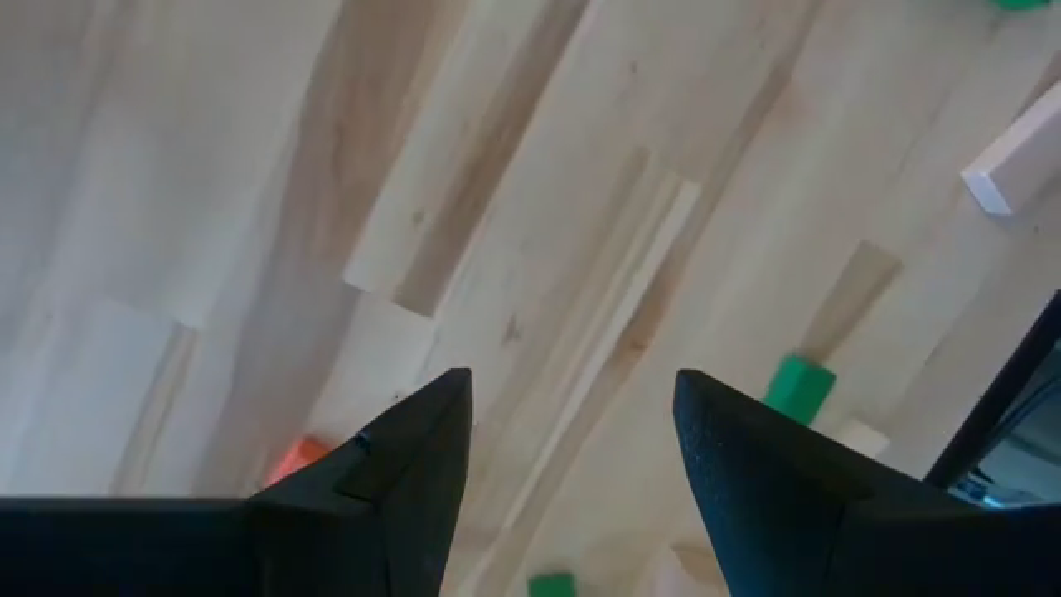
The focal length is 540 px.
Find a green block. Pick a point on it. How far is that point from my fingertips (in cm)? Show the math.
Where the fingertips would meet: at (583, 398), depth ≈ 11.0 cm
Green block: at (801, 383), depth ≈ 28.5 cm
Forward = object depth - fingertip depth = 28.5 - 11.0 = 17.5 cm
Right of the fingertips ≈ 13.3 cm
Down from the fingertips ≈ 2.4 cm
Distance = sqrt(forward^2 + right^2 + down^2) = sqrt(17.5^2 + 13.3^2 + 2.4^2) = 22.1 cm
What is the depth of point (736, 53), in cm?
24.4
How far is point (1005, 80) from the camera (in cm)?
27.1
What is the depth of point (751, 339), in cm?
28.4
